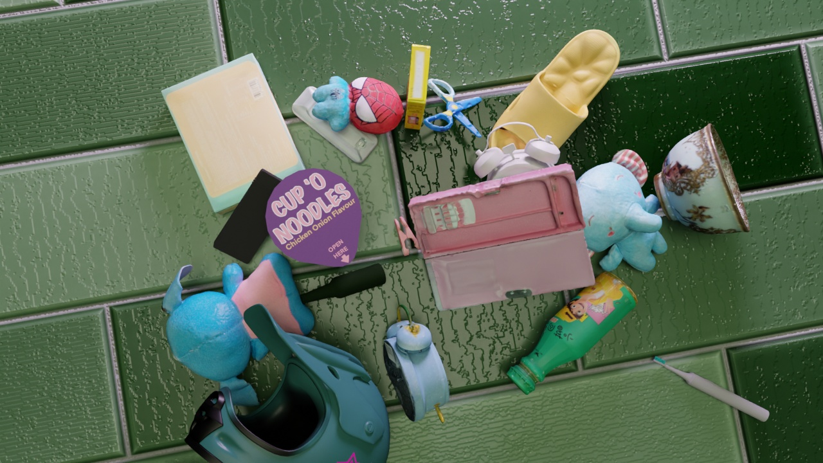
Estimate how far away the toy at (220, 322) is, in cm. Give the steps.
Edges: (237, 264), (237, 405)
Real size ≈ 19.7 cm
Size in pixels = 405 - 264 = 141 px
Focal length ≈ 590 px
Depth = focal length * real size / size in pixels = 590 * 19.7 / 141 = 82.4 cm
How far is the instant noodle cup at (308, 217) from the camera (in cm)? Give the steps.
Edges: (313, 168), (313, 264)
Real size ≈ 13.1 cm
Size in pixels = 264 - 168 = 96 px
Depth = focal length * real size / size in pixels = 590 * 13.1 / 96 = 80.5 cm
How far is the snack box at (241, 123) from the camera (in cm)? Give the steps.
Edges: (179, 82), (234, 207)
Real size ≈ 19.7 cm
Size in pixels = sqrt((234 - 179)^2 + (207 - 82)^2) = 137 px
Depth = focal length * real size / size in pixels = 590 * 19.7 / 137 = 84.8 cm
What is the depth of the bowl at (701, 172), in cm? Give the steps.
Edges: (707, 124), (745, 231)
Real size ≈ 16.4 cm
Size in pixels = sqrt((745 - 707)^2 + (231 - 124)^2) = 114 px
Depth = focal length * real size / size in pixels = 590 * 16.4 / 114 = 84.9 cm
